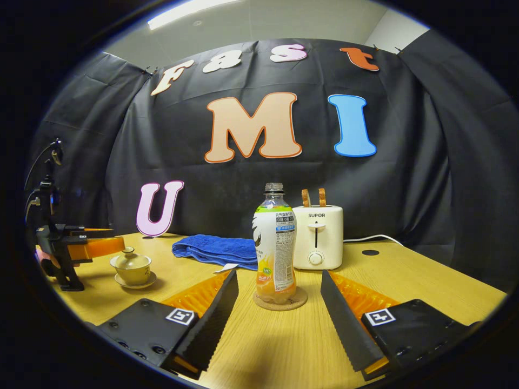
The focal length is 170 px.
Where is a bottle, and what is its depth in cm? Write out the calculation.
Pixel: (274, 218)
Endpoints: (255, 243), (294, 243)
Size in the image = 294 - 255 = 39 px
True size ≈ 5.6 cm
Depth = focal length × true size / size in the image = 170 × 5.6 / 39 = 24.4 cm
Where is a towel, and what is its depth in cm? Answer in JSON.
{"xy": [210, 249], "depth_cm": 48.3}
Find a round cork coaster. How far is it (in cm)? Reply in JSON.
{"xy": [298, 299], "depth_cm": 25.7}
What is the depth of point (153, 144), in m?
0.73
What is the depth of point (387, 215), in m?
0.60
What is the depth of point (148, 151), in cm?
73.5
